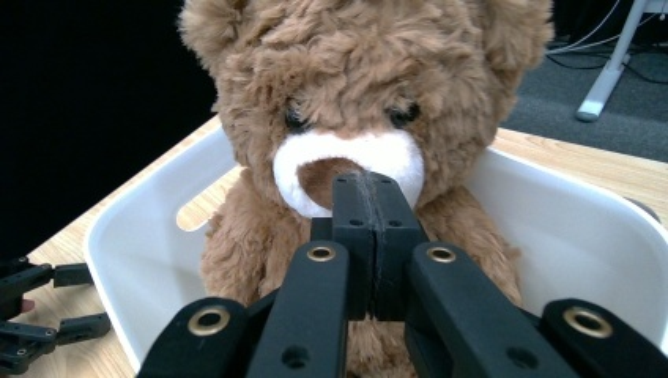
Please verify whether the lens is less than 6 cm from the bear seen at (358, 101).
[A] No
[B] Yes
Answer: A
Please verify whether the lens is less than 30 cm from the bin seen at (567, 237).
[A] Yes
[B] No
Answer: A
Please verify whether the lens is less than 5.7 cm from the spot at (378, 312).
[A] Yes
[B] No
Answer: B
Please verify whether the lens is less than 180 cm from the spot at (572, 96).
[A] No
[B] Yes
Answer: B
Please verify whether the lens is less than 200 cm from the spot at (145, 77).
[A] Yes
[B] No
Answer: A
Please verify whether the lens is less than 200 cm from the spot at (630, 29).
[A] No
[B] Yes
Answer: B
